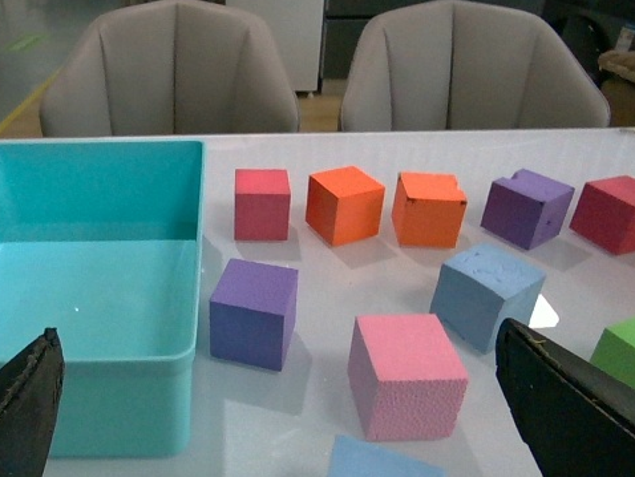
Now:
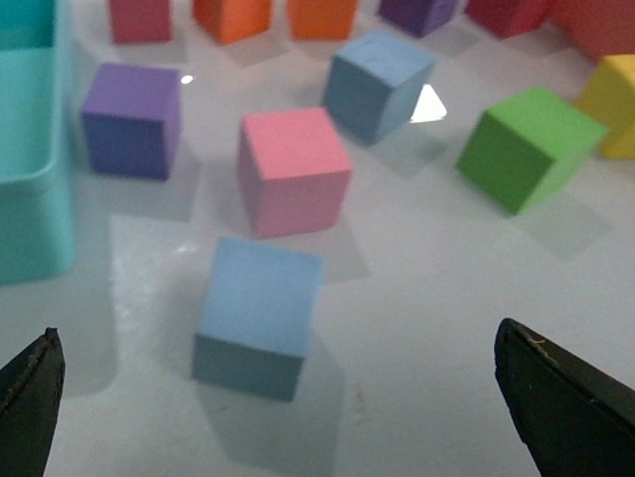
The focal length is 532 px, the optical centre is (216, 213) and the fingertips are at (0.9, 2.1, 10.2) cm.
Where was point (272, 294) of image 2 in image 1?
out of view
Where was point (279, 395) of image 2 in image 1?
out of view
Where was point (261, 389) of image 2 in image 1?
out of view
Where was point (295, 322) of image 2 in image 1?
out of view
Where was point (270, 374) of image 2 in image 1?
out of view
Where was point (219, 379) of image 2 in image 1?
out of view
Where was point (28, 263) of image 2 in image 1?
[149, 440]
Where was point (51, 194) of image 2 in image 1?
[183, 376]
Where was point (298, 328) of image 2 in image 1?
out of view
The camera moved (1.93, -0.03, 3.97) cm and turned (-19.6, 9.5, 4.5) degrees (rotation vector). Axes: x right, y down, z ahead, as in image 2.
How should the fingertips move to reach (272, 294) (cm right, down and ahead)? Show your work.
Same point in image 1: out of view, so can't triangulate
Depth by eye ≈ 26.8 cm
Right of the camera = (x − centre x) × depth ÷ focal length = (272 − 216) × 26.8 ÷ 532 = 2.8 cm
Down from the camera = (y − centre y) × depth ÷ focal length = (294 − 213) × 26.8 ÷ 532 = 4.1 cm
From the fingertips = (right, down, depth) − fingertips = (2.8, 4.1, 26.8) − (0.9, 2.1, 10.2) = (1.9, 2.0, 16.6) cm
Is that point where the fingertips would close? no
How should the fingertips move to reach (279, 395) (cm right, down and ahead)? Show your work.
Same point in image 1: out of view, so can't triangulate
Depth by eye ≈ 29.0 cm
Right of the camera = (x − centre x) × depth ÷ focal length = (279 − 216) × 29.0 ÷ 532 = 3.4 cm
Down from the camera = (y − centre y) × depth ÷ focal length = (395 − 213) × 29.0 ÷ 532 = 9.9 cm
From the fingertips = (right, down, depth) − fingertips = (3.4, 9.9, 29.0) − (0.9, 2.1, 10.2) = (2.5, 7.8, 18.8) cm
Is that point where the fingertips would close? no
